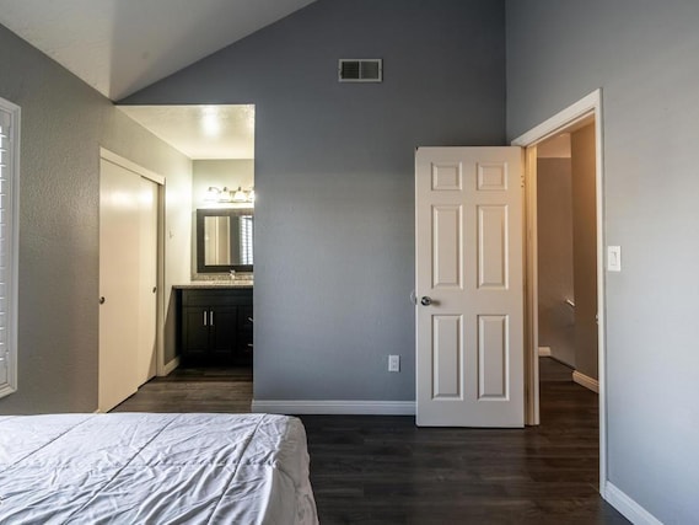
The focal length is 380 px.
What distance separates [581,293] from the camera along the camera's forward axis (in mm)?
3822

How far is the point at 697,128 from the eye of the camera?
147 centimetres

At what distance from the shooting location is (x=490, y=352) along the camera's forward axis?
110 inches

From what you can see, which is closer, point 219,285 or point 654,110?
point 654,110

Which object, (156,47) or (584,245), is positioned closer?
(156,47)

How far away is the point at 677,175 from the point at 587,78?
2.71ft

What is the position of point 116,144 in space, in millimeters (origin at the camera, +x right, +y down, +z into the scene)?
(-1877, -948, 3023)

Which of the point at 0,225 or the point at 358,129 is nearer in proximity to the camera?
the point at 0,225

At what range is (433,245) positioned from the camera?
2801 mm

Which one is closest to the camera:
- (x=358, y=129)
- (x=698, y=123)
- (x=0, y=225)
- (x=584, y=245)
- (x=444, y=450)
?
(x=698, y=123)

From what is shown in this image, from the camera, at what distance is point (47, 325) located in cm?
228

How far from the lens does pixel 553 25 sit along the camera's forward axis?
2385 millimetres

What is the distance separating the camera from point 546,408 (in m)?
3.16

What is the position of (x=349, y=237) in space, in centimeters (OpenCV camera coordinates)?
(0, -19, 300)

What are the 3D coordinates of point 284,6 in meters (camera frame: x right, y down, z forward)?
(-0.50, -1.95, 2.88)

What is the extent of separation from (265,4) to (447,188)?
1.89 meters

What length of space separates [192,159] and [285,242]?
7.78 ft

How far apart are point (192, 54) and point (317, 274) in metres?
1.93

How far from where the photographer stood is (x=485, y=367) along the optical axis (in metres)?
2.78

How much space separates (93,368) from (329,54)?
2.98 metres

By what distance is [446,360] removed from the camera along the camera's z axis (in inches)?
110

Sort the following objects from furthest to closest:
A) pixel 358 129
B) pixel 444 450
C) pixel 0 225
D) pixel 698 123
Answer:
pixel 358 129, pixel 444 450, pixel 0 225, pixel 698 123

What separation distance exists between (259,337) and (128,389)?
137 centimetres
